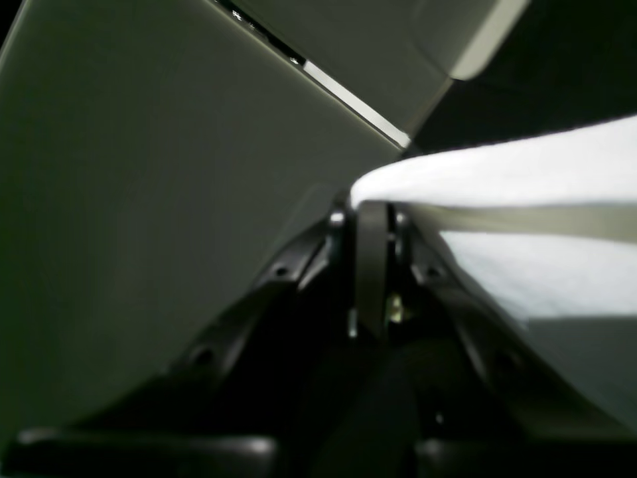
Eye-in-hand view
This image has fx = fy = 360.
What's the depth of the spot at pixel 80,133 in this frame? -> 448 millimetres
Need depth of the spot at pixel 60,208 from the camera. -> 472 millimetres
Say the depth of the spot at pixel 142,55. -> 431 millimetres
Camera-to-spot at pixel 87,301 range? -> 515 millimetres
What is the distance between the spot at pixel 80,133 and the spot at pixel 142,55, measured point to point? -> 114 millimetres
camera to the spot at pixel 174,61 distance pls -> 437 millimetres
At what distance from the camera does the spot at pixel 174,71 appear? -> 441 millimetres
